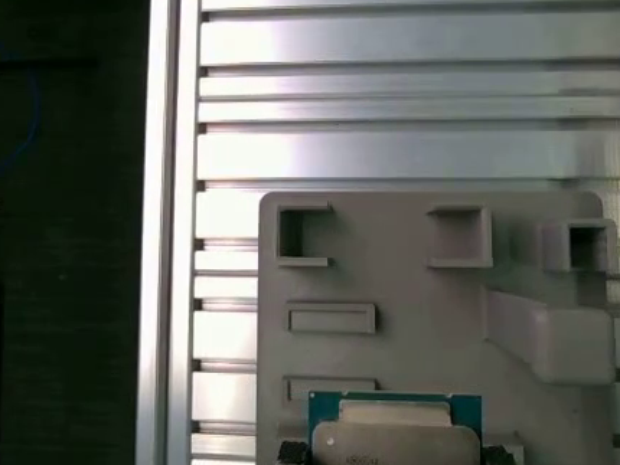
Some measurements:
### Determine whether the surface at (x=71, y=268) or the surface at (x=589, y=62) is closer to the camera.
A) the surface at (x=589, y=62) B) the surface at (x=71, y=268)
A

### Tell me how far into the scene the surface at (x=325, y=399) sits, measured from the camera.
A) 4 inches B) 7 inches
B

### the surface at (x=131, y=362) further from lens than the surface at (x=342, y=395)
A) Yes B) No
A

### the depth at the surface at (x=560, y=159)?
A) 15 inches B) 10 inches
A

### Work out how far the surface at (x=503, y=377) is from the camera's viewpoint.
A) 15 inches B) 3 inches C) 5 inches D) 8 inches
A

### Quick check: how far is the surface at (x=342, y=395) from the surface at (x=589, y=62)?
A) 19 inches B) 12 inches
B

### Roughly how far is the surface at (x=131, y=362) from the surface at (x=71, y=268) in the actual scene?
A) 10 inches B) 21 inches
A

